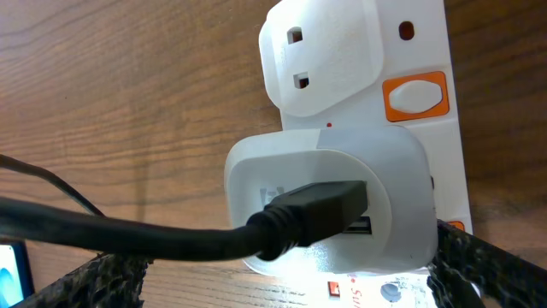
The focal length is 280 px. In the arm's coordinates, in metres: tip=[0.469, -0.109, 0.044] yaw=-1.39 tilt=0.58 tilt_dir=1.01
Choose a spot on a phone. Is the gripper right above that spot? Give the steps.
Phone: pixel (15, 279)
Where the gripper would land: (270, 254)
Gap right in the image ≈ -0.331 m
Gap up in the image ≈ -0.112 m
Image right, in the arm's axes = (cos(yaw), sin(yaw)) = (cos(-1.39), sin(-1.39)) = (0.180, -0.984)
Image up, in the arm's axes = (-sin(yaw), cos(yaw)) = (0.984, 0.180)
Move = gap right × image right + gap up × image up = -0.331 × (0.180, -0.984) + (-0.112) × (0.984, 0.180) = (-0.170, 0.306) m
Goal = tip + move = (0.469, -0.109) + (-0.170, 0.306) = (0.299, 0.197) m
Distance to move = √((-0.170)² + 0.306²) = 0.350 m
Lined up (within 0.02 m)? 0.350 ≥ 0.02, so no
